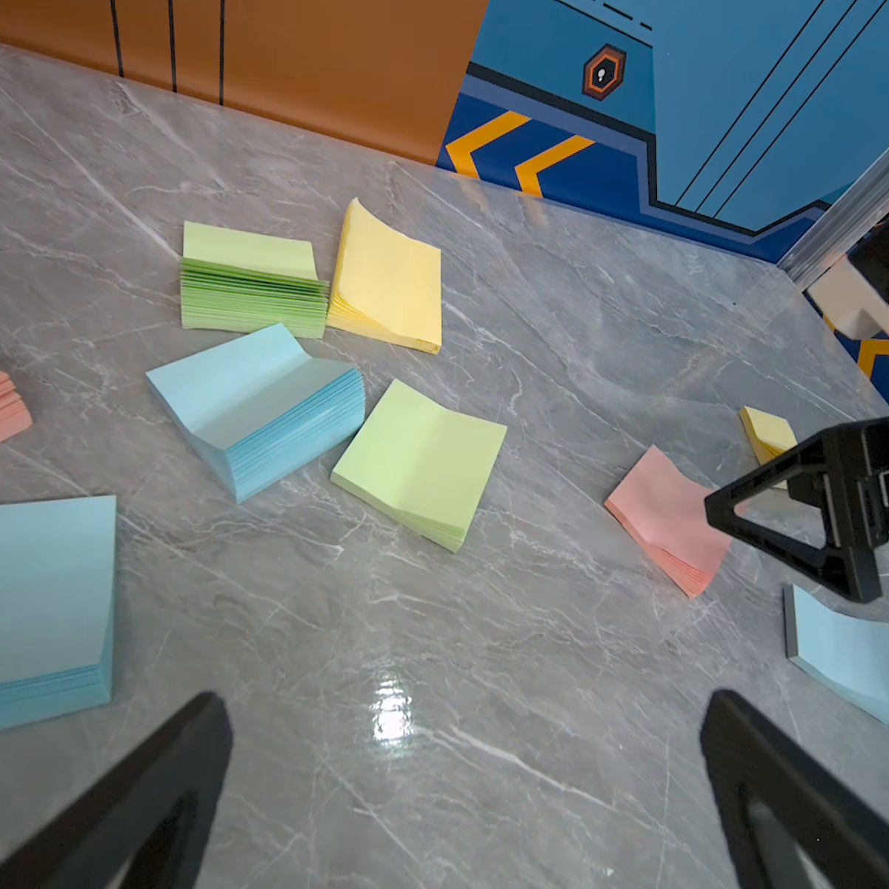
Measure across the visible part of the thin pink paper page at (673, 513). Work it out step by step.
True size ≈ 8.4 cm
Opposite edges: (627, 475), (724, 554)
Size in pixels = √((724 - 627)² + (554 - 475)²) = 125 px
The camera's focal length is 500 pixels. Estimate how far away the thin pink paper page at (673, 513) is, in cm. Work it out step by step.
Depth = focal length × true size / size in pixels = 500 × 8.4 / 125 = 33.6 cm
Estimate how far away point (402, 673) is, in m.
0.224
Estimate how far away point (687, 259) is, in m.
0.607
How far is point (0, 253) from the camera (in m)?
0.258
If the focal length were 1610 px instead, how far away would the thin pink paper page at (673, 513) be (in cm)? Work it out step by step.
Depth = focal length × true size / size in pixels = 1610 × 8.4 / 125 = 108.2 cm
